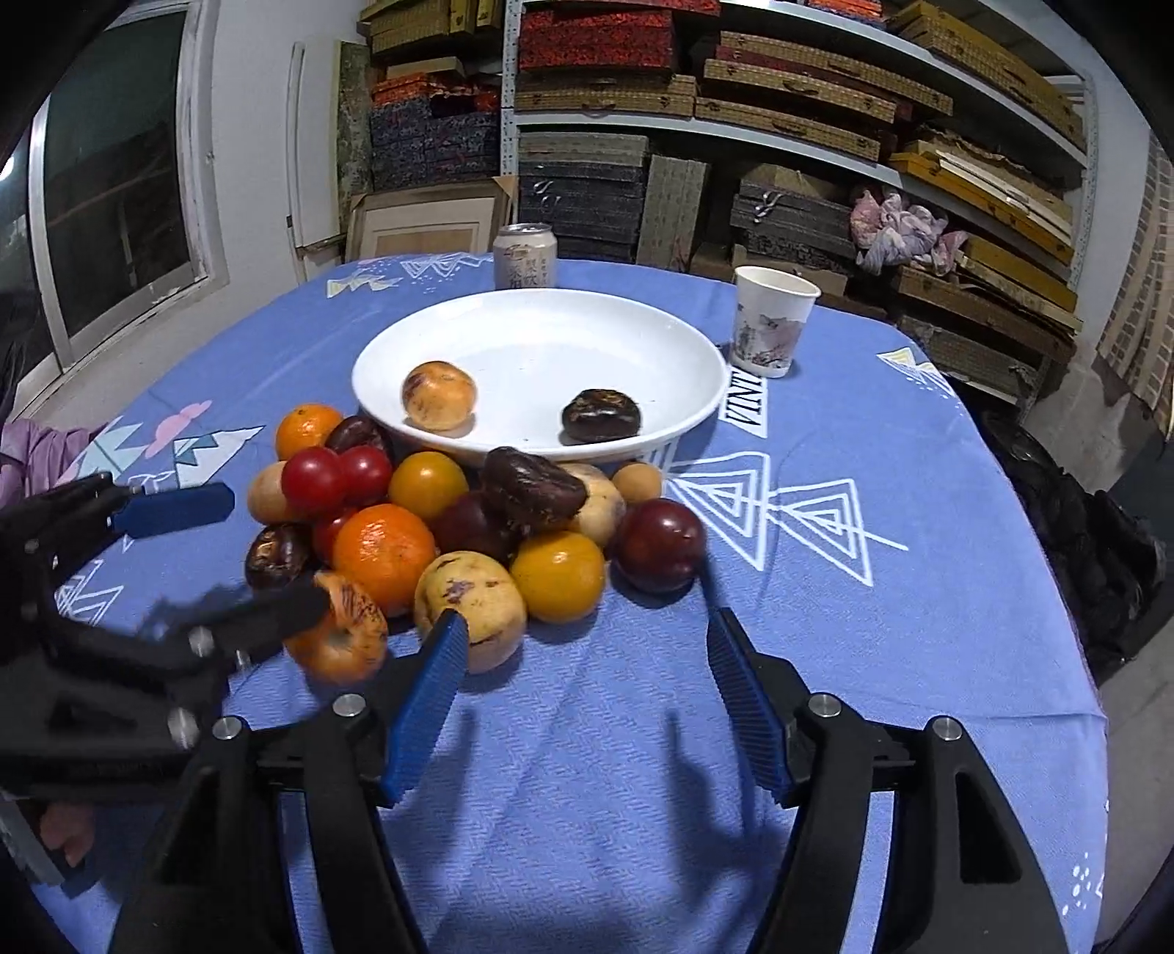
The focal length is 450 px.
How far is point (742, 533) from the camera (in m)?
0.22
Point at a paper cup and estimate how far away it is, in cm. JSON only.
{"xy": [772, 318], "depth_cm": 31.8}
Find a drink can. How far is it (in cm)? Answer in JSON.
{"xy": [524, 255], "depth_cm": 38.6}
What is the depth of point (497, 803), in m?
0.13
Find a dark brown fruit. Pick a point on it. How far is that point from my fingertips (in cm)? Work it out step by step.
Where the fingertips would meet: at (593, 626), depth ≈ 12.9 cm
Dark brown fruit: at (600, 415), depth ≈ 24.4 cm
Ahead = object depth - fingertip depth = 24.4 - 12.9 = 11.5 cm
Right of the fingertips ≈ 0.5 cm
Down from the fingertips ≈ -8.3 cm
Distance = sqrt(ahead^2 + right^2 + down^2) = sqrt(11.5^2 + 0.5^2 + (-8.3)^2) = 14.2 cm
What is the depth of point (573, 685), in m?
0.16
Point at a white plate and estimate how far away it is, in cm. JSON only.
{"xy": [682, 351], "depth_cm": 33.0}
